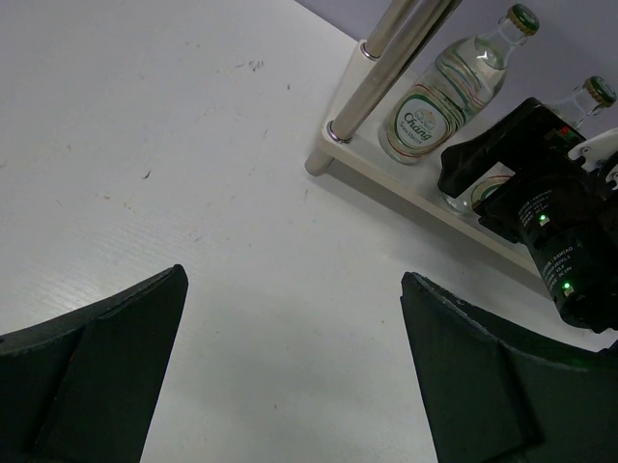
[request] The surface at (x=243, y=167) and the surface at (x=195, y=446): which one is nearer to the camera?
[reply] surface at (x=195, y=446)
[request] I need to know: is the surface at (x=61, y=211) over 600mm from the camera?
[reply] Nope
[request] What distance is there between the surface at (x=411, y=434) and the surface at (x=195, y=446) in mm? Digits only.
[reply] 201
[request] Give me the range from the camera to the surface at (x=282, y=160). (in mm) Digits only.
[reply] 429
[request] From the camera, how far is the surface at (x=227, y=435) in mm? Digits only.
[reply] 295
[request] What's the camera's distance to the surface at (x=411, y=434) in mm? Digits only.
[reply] 357
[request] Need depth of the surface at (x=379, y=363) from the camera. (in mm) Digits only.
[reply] 374
